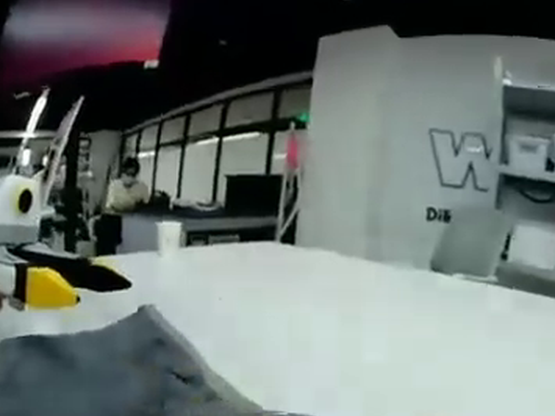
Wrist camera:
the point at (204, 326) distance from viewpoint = 15.1 inches.
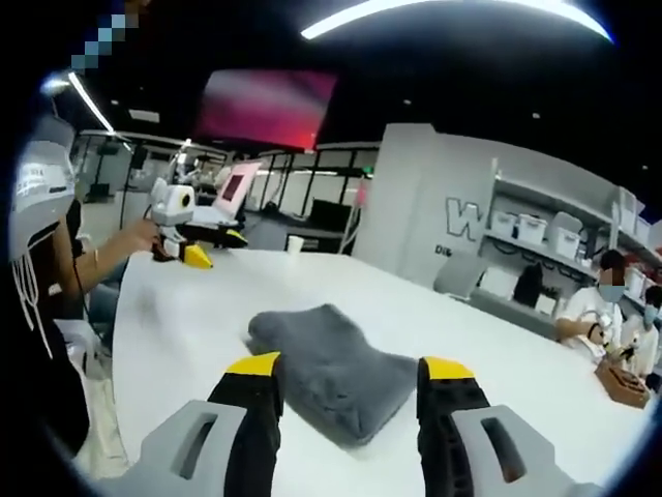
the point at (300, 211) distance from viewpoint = 190.1 inches.
